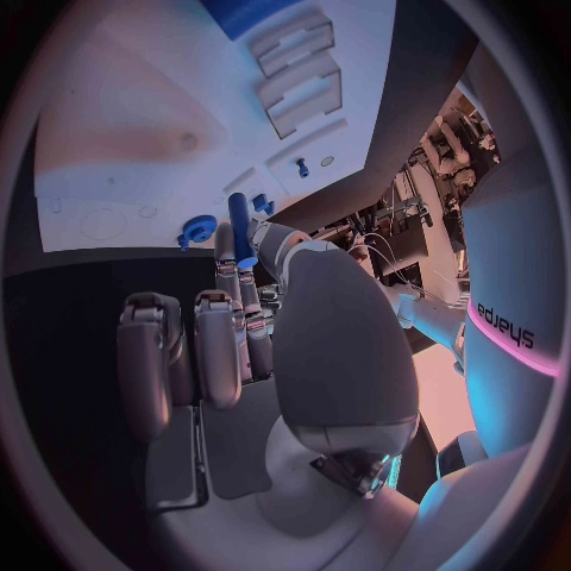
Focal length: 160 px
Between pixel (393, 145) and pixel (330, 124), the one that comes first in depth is pixel (330, 124).
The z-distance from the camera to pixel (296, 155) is 18.1cm.
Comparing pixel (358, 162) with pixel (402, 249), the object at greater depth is pixel (402, 249).
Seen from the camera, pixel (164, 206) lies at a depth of 16.6cm.
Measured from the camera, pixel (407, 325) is 41.1cm away.
